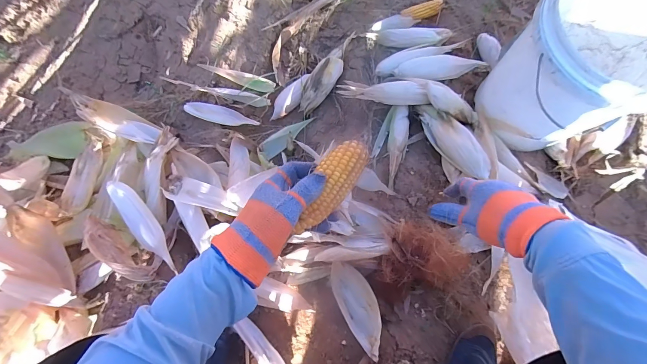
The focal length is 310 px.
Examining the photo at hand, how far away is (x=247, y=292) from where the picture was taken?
0.285 meters

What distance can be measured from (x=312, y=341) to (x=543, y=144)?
73.1cm

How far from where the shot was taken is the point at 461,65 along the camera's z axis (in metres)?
0.832

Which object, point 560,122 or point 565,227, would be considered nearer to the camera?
point 565,227

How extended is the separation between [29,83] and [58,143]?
0.322 m

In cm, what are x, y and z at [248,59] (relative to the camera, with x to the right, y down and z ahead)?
(-22.6, -36.7, 92.1)

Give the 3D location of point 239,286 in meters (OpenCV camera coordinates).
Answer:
(-0.076, 0.095, 0.280)

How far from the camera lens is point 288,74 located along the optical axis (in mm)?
954

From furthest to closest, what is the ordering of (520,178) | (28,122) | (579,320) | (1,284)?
(28,122) > (520,178) > (1,284) > (579,320)

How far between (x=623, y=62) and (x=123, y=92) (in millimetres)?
1260

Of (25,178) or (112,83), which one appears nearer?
(25,178)

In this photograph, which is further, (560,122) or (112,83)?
(112,83)

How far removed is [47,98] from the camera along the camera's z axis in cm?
85.2

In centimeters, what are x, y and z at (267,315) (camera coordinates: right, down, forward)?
(-12.7, 30.5, 70.3)

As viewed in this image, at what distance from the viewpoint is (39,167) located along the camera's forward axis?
0.699 m

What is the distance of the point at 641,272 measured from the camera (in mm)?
608

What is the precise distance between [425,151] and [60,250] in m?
0.843

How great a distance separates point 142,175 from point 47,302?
29.4 cm

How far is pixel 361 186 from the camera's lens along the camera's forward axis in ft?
2.537

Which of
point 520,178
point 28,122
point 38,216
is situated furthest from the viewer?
point 28,122

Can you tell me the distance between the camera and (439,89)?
770 millimetres

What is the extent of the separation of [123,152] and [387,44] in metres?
0.758

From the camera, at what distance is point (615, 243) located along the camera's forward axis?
658mm
